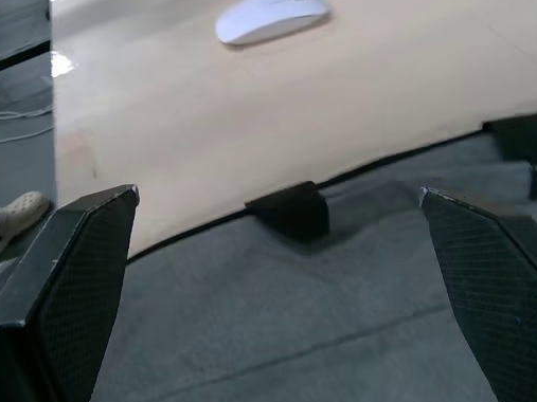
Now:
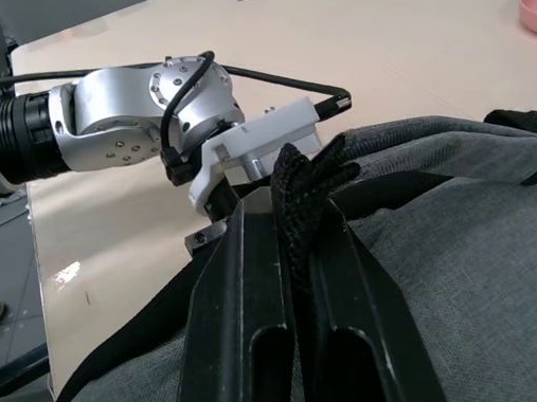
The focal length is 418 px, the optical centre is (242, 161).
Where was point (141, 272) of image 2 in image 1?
[140, 152]
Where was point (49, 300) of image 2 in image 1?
[58, 169]
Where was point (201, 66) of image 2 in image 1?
moved
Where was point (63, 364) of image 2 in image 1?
hidden
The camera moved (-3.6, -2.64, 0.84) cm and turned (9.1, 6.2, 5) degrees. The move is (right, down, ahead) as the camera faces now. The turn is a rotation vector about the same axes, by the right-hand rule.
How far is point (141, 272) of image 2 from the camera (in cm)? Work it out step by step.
Match in image 1: (140, 152)
Lens distortion: small
With the camera's turn undone = (140, 152) rotated by (-9.1, -6.2, -5) degrees = (92, 231)
Parallax in x = 92 - 141 = -49 px
Pixels from centre = 92 - 242 = -150 px
Depth = (focal length × move right - pixels from centre × move ahead) / parallax = (418 × (-3.6) - (-150) × 0.84) / (-49) = (-1504.8 - (-126)) / (-49) = -1378.8 / (-49) = 28.1 cm
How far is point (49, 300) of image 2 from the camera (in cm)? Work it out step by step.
Match in image 1: (58, 169)
Lens distortion: small
With the camera's turn undone = (58, 169) rotated by (-9.1, -6.2, -5) degrees = (1, 258)
Parallax in x = 1 - 49 = -48 px
Pixels from centre = 1 - 242 = -241 px
Depth = (focal length × move right - pixels from centre × move ahead) / parallax = (418 × (-3.6) - (-241) × 0.84) / (-48) = (-1504.8 - (-202.44)) / (-48) = -1302.36 / (-48) = 27.1 cm
